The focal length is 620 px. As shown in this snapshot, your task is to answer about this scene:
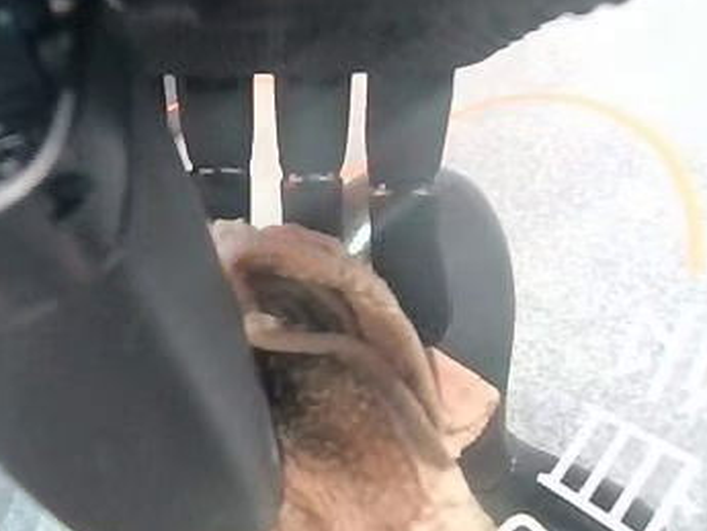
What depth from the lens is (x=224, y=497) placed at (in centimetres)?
8.5

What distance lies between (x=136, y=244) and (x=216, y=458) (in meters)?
0.035

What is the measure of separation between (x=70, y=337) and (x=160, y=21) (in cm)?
3.3

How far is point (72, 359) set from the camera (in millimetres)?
61

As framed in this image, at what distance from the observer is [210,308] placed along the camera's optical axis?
7.4 centimetres

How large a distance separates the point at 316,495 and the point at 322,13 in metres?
0.074

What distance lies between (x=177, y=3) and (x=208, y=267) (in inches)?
1.21

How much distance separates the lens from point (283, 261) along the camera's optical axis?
106 millimetres

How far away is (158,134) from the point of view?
0.064 meters

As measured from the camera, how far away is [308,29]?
6.4 cm

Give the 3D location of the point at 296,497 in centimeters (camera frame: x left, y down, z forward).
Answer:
(0.9, 3.7, 10.0)

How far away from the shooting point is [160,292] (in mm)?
63

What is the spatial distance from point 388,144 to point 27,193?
0.067m

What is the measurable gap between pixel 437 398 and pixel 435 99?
0.053 meters

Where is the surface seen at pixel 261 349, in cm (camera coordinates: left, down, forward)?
(1.5, 1.4, 10.0)

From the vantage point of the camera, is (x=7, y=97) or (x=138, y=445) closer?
(x=7, y=97)

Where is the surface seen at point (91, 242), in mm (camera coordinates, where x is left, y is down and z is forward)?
(24, -2, 54)

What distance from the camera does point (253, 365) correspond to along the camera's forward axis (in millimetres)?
88

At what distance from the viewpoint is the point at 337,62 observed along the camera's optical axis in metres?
0.072
